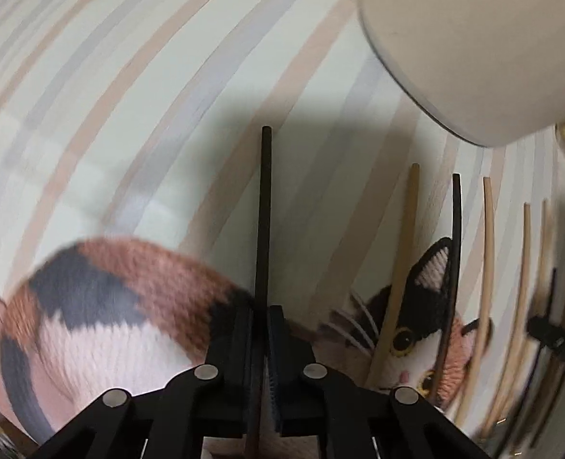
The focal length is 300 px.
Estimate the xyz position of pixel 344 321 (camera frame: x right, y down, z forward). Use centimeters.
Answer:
(3.2, 4.6, 14.0)

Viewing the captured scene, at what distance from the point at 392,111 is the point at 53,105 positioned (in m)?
0.204

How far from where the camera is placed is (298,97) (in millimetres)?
145

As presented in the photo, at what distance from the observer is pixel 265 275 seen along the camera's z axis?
0.439 feet

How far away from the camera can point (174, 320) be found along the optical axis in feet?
0.409

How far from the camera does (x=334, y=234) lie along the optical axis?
143 mm

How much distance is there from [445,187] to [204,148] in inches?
5.58

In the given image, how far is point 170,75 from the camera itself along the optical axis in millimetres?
134

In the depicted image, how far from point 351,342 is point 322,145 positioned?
0.340 feet

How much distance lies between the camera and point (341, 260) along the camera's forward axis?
14.2cm

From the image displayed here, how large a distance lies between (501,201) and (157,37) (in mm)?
256

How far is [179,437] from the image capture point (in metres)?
0.043

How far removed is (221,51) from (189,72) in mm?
23

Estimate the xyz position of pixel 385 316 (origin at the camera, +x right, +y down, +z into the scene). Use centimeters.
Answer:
(5.6, 4.6, 14.4)

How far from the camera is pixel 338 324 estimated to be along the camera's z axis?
0.139 m

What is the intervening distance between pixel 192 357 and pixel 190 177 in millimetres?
87

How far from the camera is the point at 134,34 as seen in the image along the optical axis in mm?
131

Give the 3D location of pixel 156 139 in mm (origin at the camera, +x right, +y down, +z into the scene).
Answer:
(-63, -46, 131)
